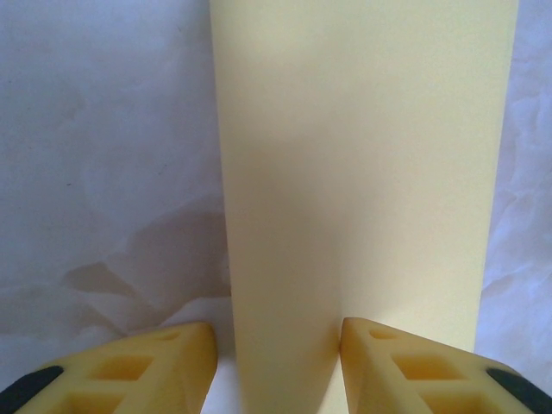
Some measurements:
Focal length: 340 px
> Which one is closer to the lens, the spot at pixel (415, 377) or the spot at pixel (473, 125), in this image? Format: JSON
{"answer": "spot at pixel (415, 377)"}
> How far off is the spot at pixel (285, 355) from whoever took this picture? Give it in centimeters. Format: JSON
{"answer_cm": 9.7}
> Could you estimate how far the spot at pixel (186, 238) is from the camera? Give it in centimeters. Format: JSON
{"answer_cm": 8.3}
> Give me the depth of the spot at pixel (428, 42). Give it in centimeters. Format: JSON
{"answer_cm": 9.2}
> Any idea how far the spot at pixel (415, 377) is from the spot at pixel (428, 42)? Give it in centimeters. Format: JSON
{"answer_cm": 8.5}
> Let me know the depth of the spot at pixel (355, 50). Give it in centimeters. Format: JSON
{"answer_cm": 8.6}
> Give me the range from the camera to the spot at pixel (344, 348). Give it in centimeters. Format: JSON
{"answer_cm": 9.0}
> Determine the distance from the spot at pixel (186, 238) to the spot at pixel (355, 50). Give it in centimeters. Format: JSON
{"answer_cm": 6.4}
